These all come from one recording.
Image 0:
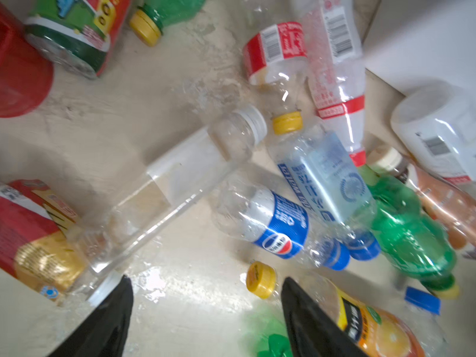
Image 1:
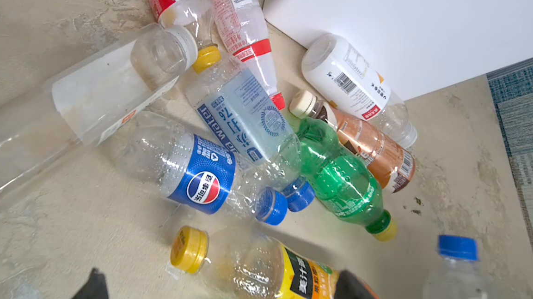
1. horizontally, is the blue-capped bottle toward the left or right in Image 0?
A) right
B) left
A
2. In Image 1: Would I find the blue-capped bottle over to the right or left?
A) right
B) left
B
